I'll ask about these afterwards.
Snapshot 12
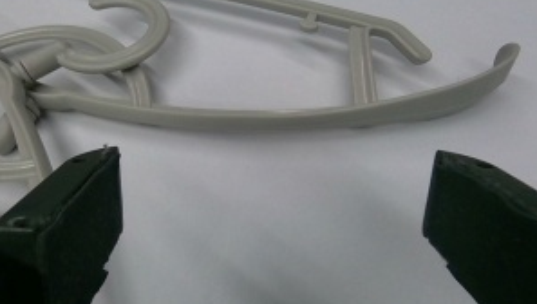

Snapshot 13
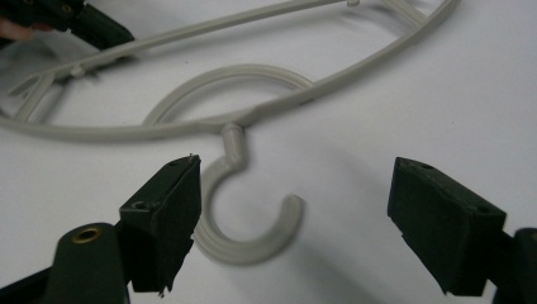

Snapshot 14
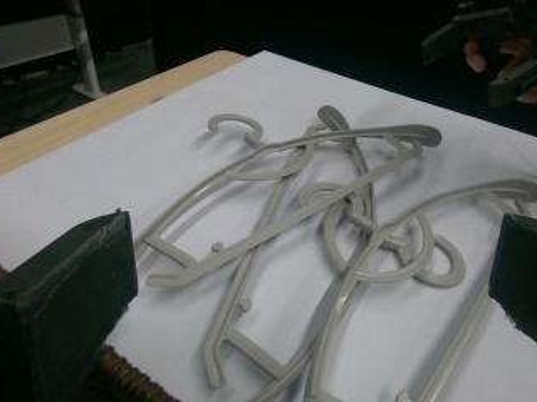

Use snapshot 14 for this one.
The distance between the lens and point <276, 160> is 43.9 cm.
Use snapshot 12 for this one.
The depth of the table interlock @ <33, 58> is 17.6 cm.
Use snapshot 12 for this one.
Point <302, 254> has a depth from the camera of 14.9 cm.
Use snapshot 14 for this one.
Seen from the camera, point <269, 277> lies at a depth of 30.6 cm.
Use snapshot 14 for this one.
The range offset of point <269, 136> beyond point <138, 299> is 19.5 cm.
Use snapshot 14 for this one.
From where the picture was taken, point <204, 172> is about 40.7 cm away.
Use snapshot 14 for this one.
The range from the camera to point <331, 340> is 25.9 cm.
